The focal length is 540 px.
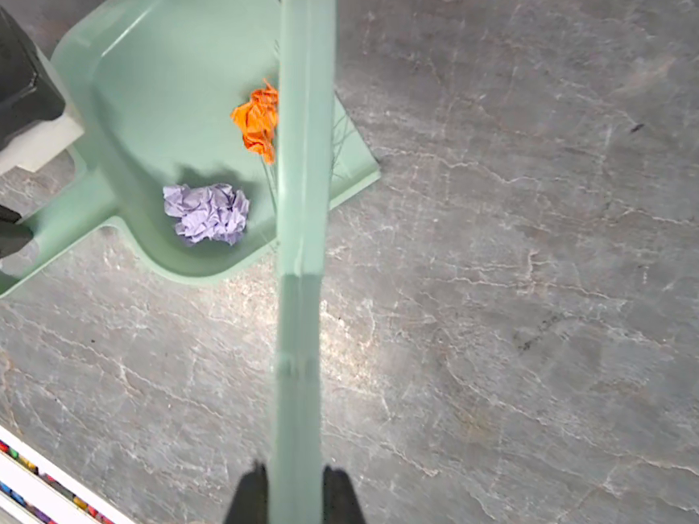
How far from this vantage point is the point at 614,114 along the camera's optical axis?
26.5 centimetres

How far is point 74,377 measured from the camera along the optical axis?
34.6 centimetres

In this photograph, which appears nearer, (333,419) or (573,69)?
(573,69)

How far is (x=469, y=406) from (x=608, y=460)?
0.243 ft

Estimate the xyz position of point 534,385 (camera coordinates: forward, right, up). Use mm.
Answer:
(310, 95, -59)

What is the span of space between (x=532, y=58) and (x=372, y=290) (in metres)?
0.136

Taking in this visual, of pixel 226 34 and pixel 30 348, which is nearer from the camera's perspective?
pixel 226 34

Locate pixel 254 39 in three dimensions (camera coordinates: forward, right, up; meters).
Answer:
(0.270, -0.051, 0.110)

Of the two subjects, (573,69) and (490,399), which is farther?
(490,399)

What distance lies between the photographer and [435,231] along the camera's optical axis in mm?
291

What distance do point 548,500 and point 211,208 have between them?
0.783 ft

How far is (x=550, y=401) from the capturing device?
312mm

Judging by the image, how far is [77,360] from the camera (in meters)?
0.342

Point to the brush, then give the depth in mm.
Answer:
(307, 65), 91 mm

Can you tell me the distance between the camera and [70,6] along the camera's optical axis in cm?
27.5

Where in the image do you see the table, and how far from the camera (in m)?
[680,232], 0.279 m

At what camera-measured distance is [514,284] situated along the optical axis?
0.967 ft

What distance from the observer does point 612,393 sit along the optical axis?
0.306 m

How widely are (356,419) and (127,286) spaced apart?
155mm
